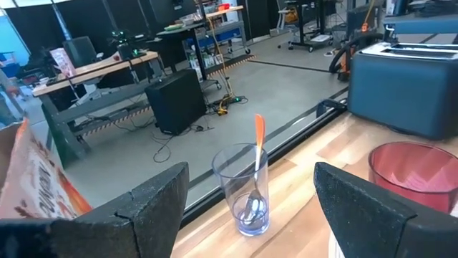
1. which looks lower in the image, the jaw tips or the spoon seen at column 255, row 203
the spoon seen at column 255, row 203
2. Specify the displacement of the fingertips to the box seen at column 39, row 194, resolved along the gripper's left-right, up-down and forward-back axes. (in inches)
left by 6.4, down by 2.1 and forward by 2.2
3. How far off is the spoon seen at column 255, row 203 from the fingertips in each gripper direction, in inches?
right by 1.0, down by 6.9 and forward by 8.2
